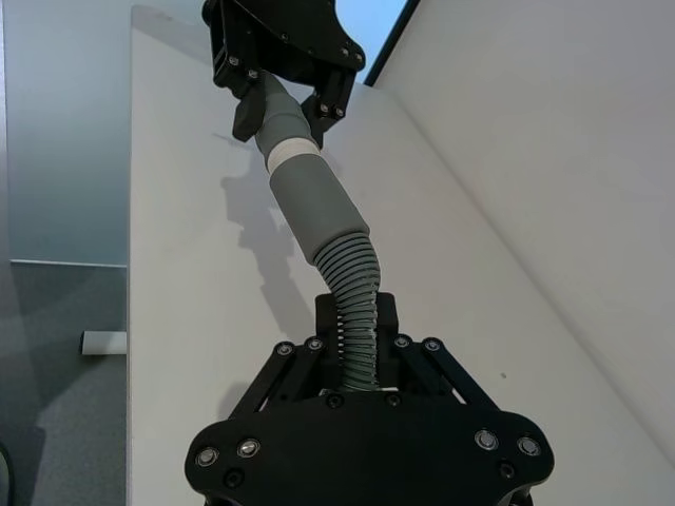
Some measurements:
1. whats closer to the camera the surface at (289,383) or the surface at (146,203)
The surface at (289,383)
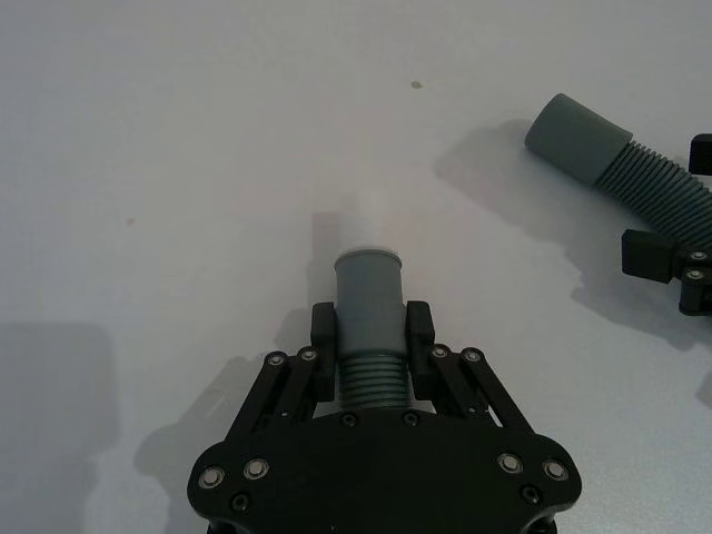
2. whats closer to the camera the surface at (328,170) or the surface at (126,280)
The surface at (126,280)
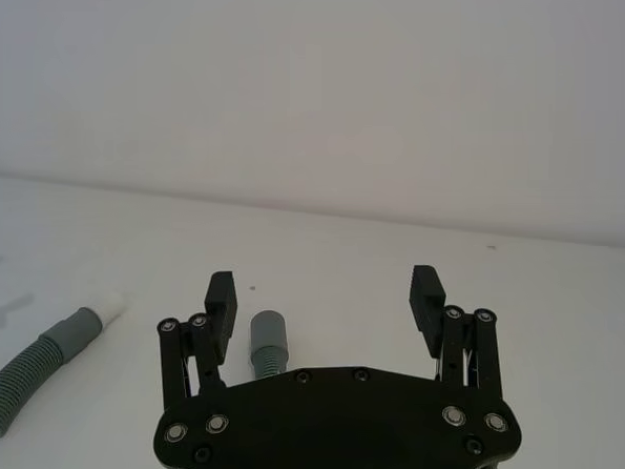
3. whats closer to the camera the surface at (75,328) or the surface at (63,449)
The surface at (63,449)
